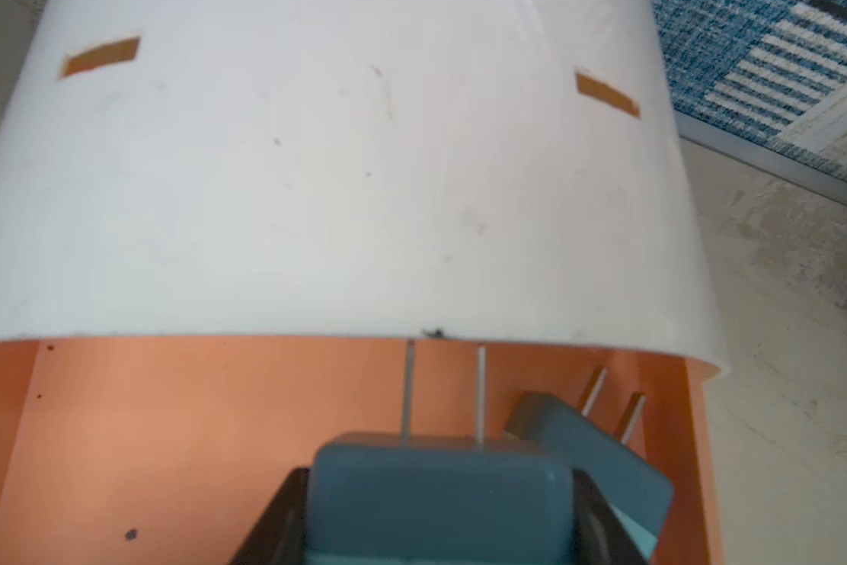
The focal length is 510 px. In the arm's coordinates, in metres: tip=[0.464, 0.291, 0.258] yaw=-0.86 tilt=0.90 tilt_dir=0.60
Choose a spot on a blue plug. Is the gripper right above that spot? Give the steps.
Blue plug: pixel (432, 548)
Spot straight below the gripper: (441, 503)
Gap right in the image: about -0.003 m
Gap up in the image: about -0.005 m
Image right, in the arm's axes = (cos(yaw), sin(yaw)) = (cos(-0.86), sin(-0.86)) = (0.652, -0.758)
Image up, in the arm's axes = (-sin(yaw), cos(yaw)) = (0.758, 0.652)
Move = gap right * image right + gap up * image up = -0.003 * (0.652, -0.758) + (-0.005) * (0.758, 0.652) = (-0.006, -0.001) m
Target = tip + move = (0.464, 0.291) + (-0.006, -0.001) = (0.458, 0.290) m
Length of the move = sqrt((-0.006)^2 + (-0.001)^2) = 0.006 m
Lined up (within 0.02 m)? 0.006 < 0.02, so yes
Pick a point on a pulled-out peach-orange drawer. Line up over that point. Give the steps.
Pulled-out peach-orange drawer: pixel (158, 454)
Spot straight below the gripper: (441, 503)
Gap right in the image: about -0.073 m
Gap up in the image: about 0.007 m
Image right, in the arm's axes = (cos(yaw), sin(yaw)) = (cos(-0.86), sin(-0.86)) = (0.652, -0.758)
Image up, in the arm's axes = (-sin(yaw), cos(yaw)) = (0.758, 0.652)
Move = gap right * image right + gap up * image up = -0.073 * (0.652, -0.758) + 0.007 * (0.758, 0.652) = (-0.042, 0.060) m
Target = tip + move = (0.464, 0.291) + (-0.042, 0.060) = (0.422, 0.351) m
Length of the move = sqrt((-0.042)^2 + 0.060^2) = 0.073 m
Lined up before the move (within 0.02 m)? 0.073 >= 0.02, so no
